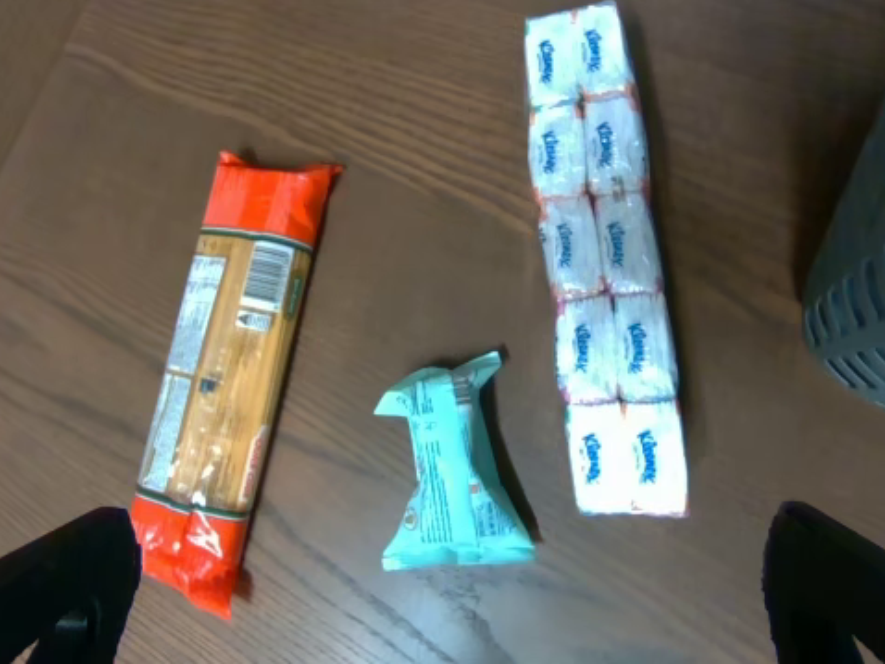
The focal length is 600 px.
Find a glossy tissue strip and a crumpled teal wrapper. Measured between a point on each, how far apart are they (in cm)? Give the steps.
Glossy tissue strip: pixel (604, 259), depth: about 30.2 cm
Crumpled teal wrapper: pixel (450, 468), depth: about 33.0 cm
Gap across the image: about 13.5 cm
Depth gap = 33.0 - 30.2 = 2.8 cm
Straight-line distance = sqrt(gap across the image^2 + depth gap^2) = sqrt(13.5^2 + 2.8^2) = 13.8 cm
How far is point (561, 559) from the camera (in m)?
0.351
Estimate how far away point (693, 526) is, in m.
0.335
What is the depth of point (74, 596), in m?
0.080
